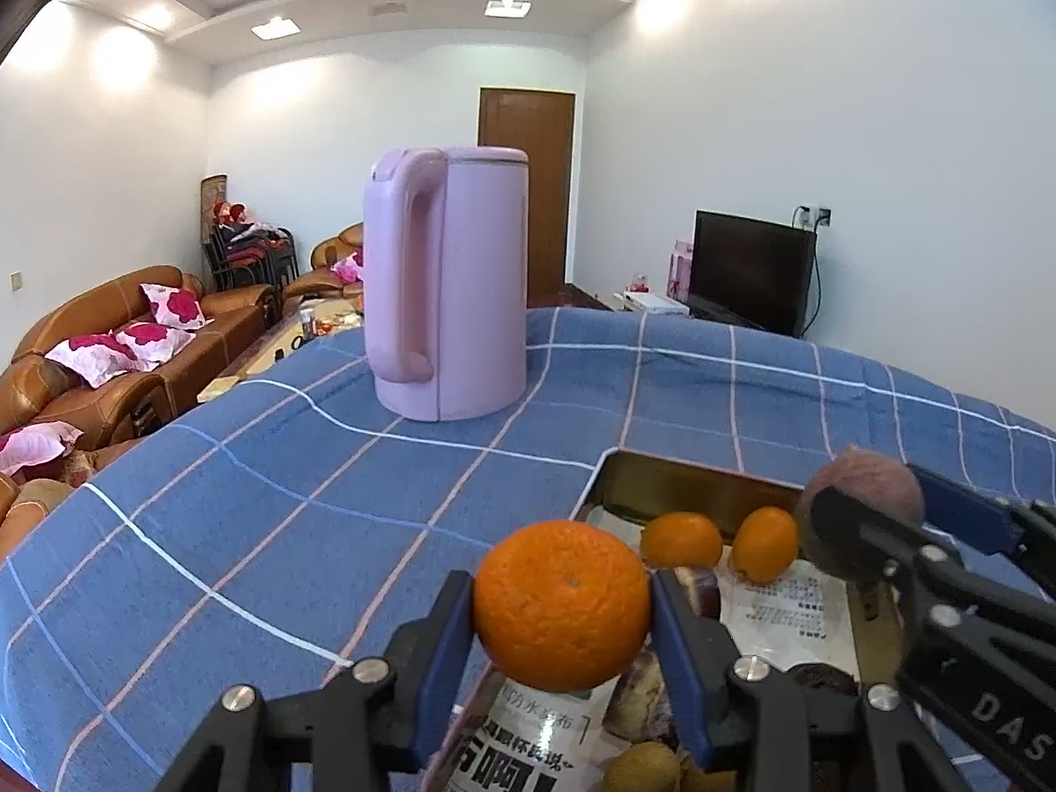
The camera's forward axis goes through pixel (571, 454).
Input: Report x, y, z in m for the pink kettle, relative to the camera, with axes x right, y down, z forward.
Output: (-0.079, -0.170, 0.276)
